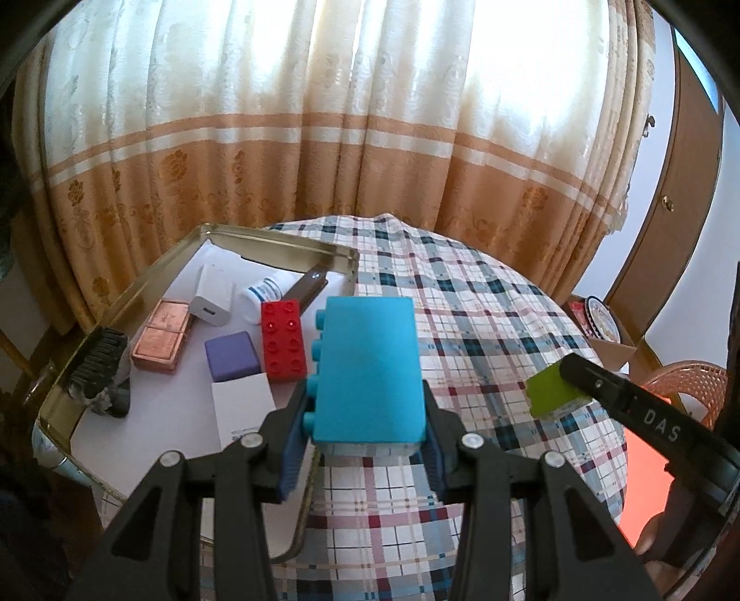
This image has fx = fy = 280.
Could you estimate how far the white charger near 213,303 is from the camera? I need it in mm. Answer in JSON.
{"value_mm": 220}
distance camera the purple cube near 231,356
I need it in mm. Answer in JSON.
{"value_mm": 195}
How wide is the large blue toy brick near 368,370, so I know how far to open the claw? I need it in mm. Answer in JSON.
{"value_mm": 38}
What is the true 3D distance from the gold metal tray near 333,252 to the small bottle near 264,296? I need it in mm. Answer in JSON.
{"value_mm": 102}
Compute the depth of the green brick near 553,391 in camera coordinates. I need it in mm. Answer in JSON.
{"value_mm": 154}
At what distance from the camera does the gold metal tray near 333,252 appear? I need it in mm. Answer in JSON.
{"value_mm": 303}
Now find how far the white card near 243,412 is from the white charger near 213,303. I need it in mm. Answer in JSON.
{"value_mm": 108}
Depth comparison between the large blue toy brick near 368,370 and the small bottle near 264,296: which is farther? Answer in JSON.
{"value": "small bottle"}
